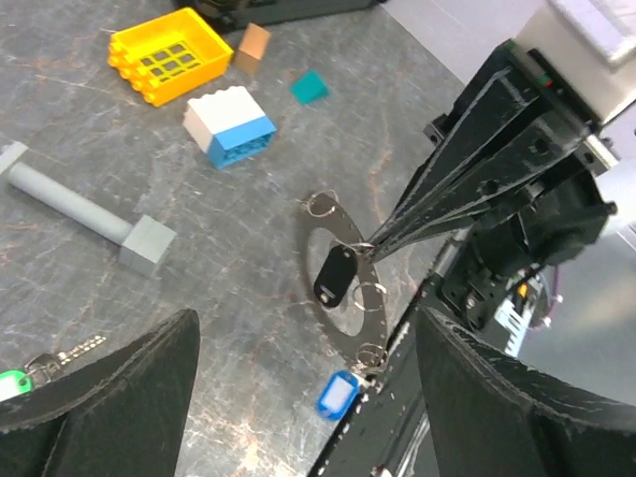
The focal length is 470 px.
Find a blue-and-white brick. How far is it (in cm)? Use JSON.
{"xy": [229, 126], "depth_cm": 43.0}
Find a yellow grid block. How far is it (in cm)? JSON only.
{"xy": [169, 56], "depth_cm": 47.1}
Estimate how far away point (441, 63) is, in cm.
69.6
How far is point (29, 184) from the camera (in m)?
0.34
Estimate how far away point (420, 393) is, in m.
0.44
